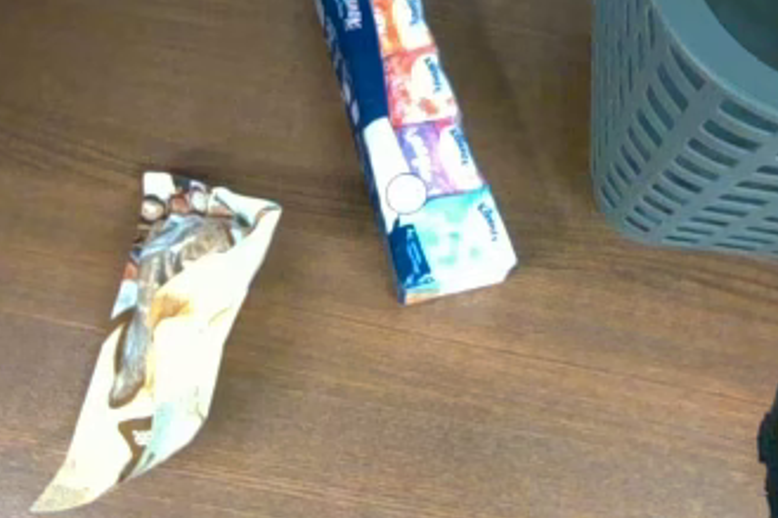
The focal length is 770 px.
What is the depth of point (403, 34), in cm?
53.5
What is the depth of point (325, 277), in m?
0.524
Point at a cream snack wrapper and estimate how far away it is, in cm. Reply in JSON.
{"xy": [206, 228], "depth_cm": 47.9}
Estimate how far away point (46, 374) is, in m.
0.494
